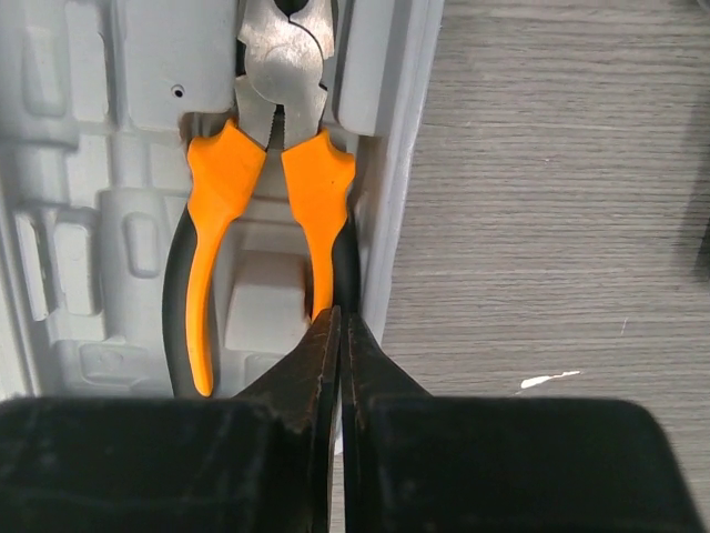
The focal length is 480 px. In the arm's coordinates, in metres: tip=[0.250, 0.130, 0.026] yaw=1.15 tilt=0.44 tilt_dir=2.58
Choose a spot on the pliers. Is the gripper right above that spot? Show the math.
Pliers: at (291, 41)
Going straight down, the gripper lands at: (334, 284)
Gap right in the image: about -0.010 m
Gap up in the image: about 0.080 m
Image right, in the arm's axes = (cos(yaw), sin(yaw)) = (cos(1.15), sin(1.15)) = (0.408, 0.913)
Image up, in the arm's axes = (-sin(yaw), cos(yaw)) = (-0.913, 0.408)
Move = gap right * image right + gap up * image up = -0.010 * (0.408, 0.913) + 0.080 * (-0.913, 0.408) = (-0.077, 0.024) m
Target = tip + move = (0.250, 0.130) + (-0.077, 0.024) = (0.173, 0.154) m
Distance to move = sqrt((-0.077)^2 + 0.024^2) = 0.081 m
Lined up (within 0.02 m)? 0.081 >= 0.02, so no
